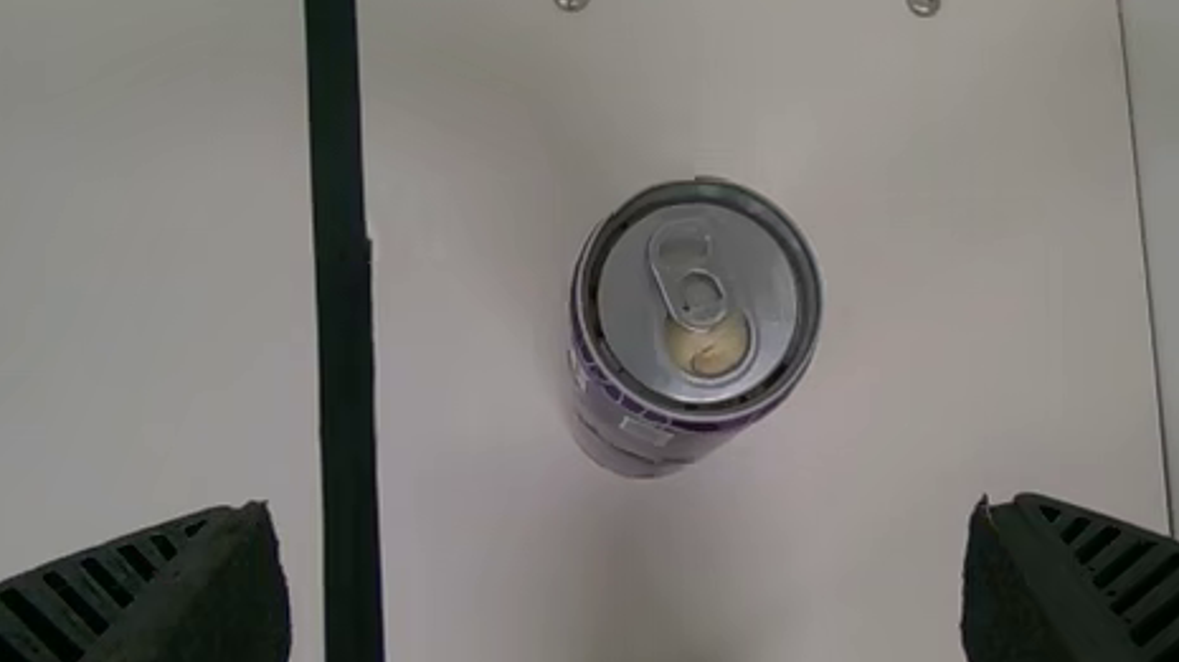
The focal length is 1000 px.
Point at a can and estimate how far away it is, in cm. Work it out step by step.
Location: (698, 292)
Opposite edges: (571, 327), (817, 327)
Size in pixels = 817 - 571 = 246 px
True size ≈ 5.5 cm
Distance from the camera = focal length · true size / size in pixels = 1000 · 5.5 / 246 = 22.4 cm
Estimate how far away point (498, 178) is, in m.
0.368
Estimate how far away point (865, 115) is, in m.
0.390
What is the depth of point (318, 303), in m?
0.355
